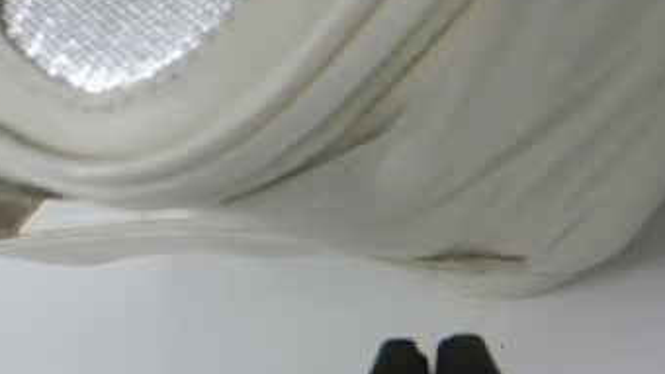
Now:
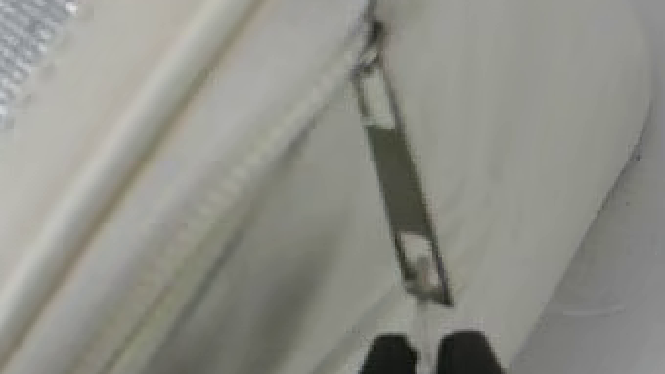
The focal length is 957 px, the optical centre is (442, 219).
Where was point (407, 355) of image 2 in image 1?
on the gripper
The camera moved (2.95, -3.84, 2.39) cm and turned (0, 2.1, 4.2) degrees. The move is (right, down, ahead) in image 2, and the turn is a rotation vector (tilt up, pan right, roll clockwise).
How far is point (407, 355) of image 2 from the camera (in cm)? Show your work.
In image 1: it moves with the camera, so can't triangulate
Depth ≈ 11.0 cm
